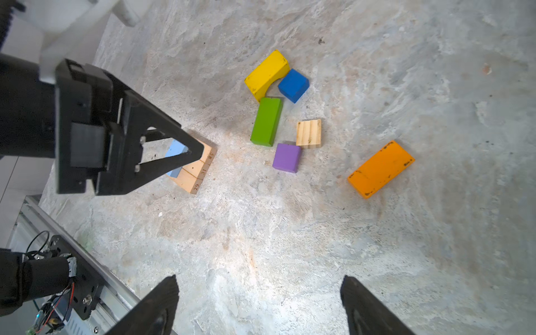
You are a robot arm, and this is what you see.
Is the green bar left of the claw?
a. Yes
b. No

b

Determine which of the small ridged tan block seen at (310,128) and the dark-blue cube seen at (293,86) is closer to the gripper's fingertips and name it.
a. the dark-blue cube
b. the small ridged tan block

b

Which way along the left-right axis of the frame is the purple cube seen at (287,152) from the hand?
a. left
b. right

b

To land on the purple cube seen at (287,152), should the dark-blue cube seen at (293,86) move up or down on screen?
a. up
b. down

b

